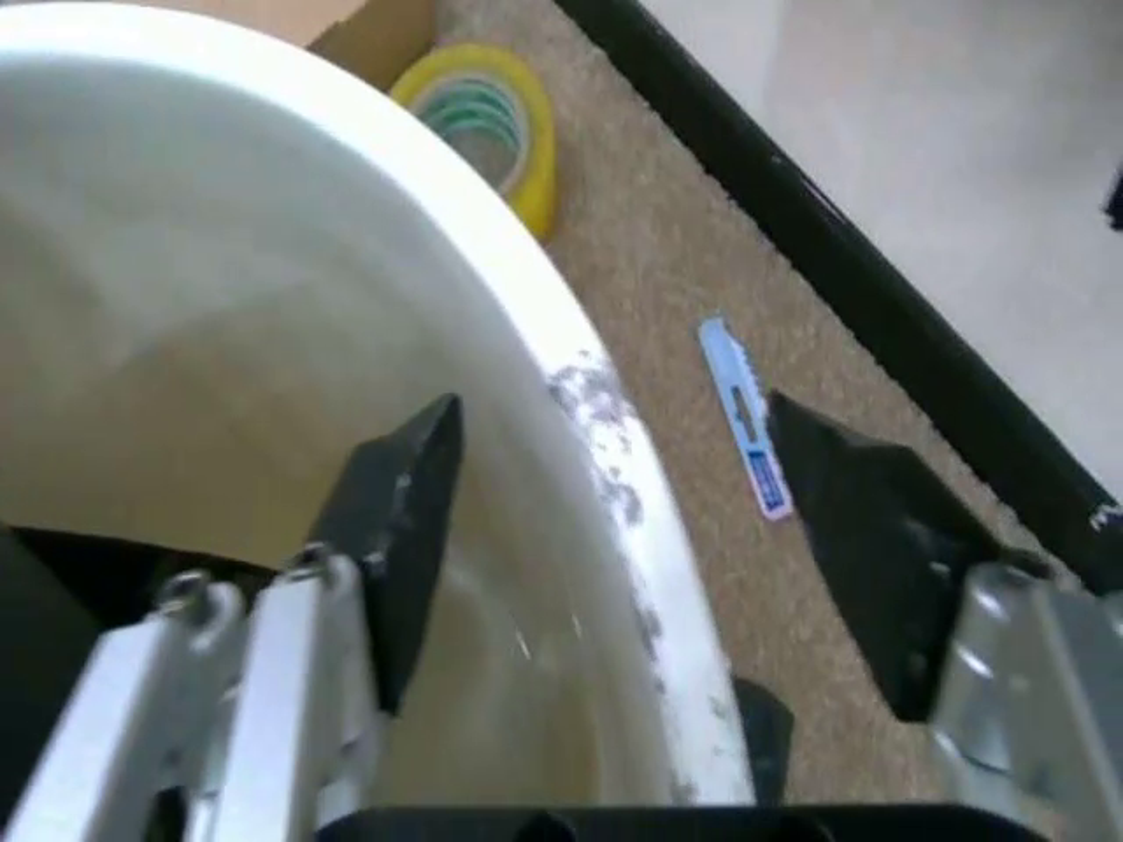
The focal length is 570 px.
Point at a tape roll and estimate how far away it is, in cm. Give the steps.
Position in the image: (469, 88)
Edge pixels: (429, 52), (553, 172)
Size in pixels = √((553 − 429)² + (172 − 52)²) = 173 px
Physical size ≈ 11.3 cm
Depth = focal length × physical size ÷ size in pixels = 570 × 11.3 ÷ 173 = 37.2 cm
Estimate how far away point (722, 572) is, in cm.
35.1
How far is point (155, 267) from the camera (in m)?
0.16
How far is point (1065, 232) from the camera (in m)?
0.25
